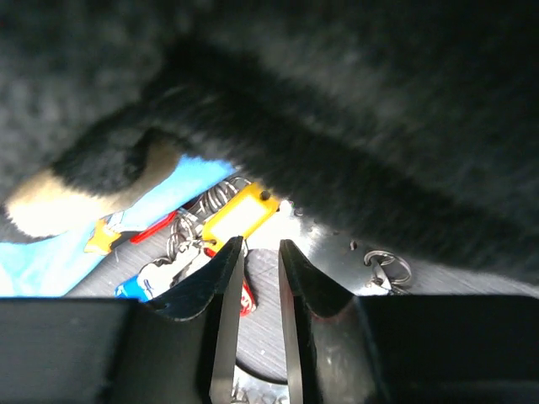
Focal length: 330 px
Find the left/right offset of the blue cloth at pixel column 45, row 268 relative to the tips of the gripper. Use millimeters. Reply in plain English.
The sideways correction needed to align the end effector with the blue cloth at pixel column 45, row 268 is 151 mm to the left.
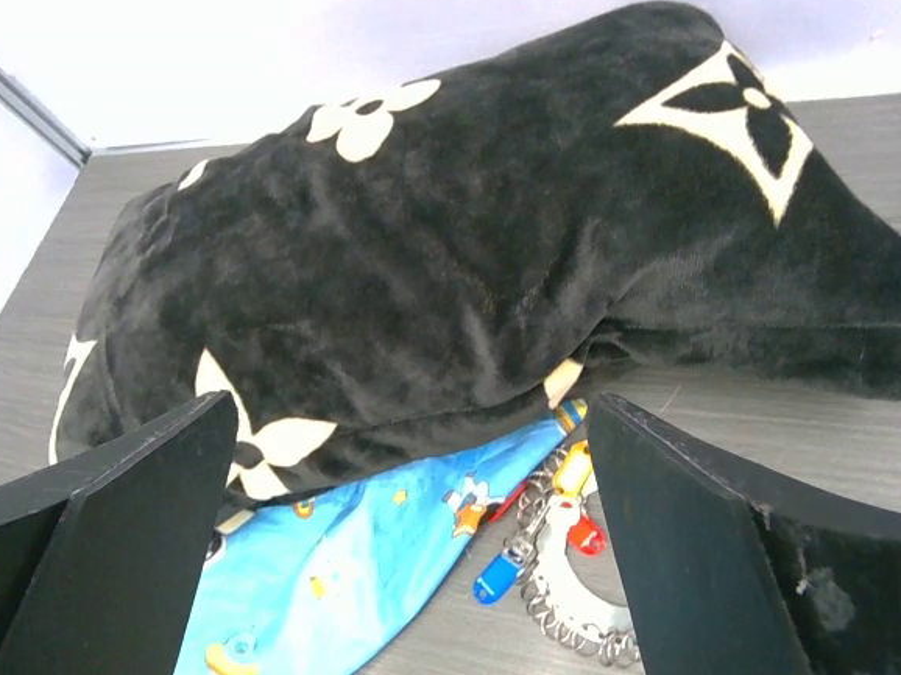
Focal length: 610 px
Find the left/right offset of the blue cloth at pixel column 318, row 582 relative to the tips of the gripper. Use millimeters. Reply in plain English.
The sideways correction needed to align the end effector with the blue cloth at pixel column 318, row 582 is 78 mm to the left.
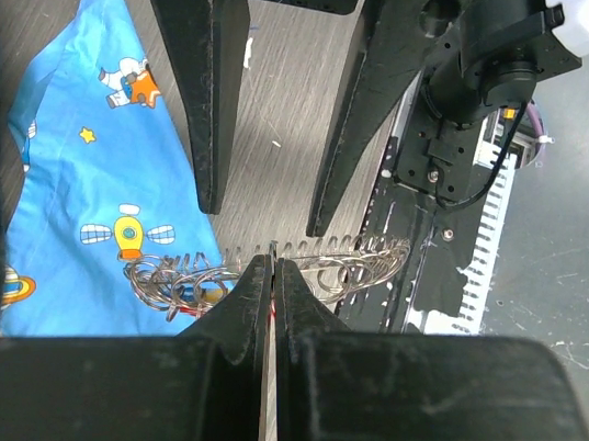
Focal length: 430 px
Find the left/right offset of the cloth at pixel column 109, row 194 relative to the tips of the gripper. Use millimeters. Reply in plain English.
The sideways correction needed to align the end effector with the cloth at pixel column 109, row 194 is 128 mm to the left.
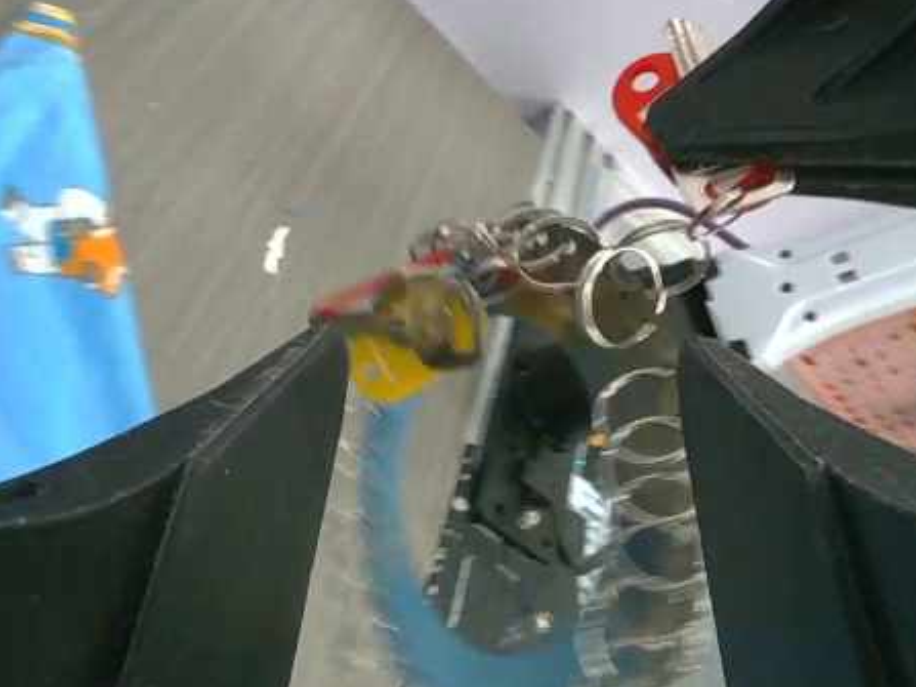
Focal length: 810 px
Find the left/right offset of the blue cloth at pixel column 3, row 343 relative to the tips of the gripper. Use millimeters. Reply in plain English.
The sideways correction needed to align the end effector with the blue cloth at pixel column 3, row 343 is 180 mm to the left.
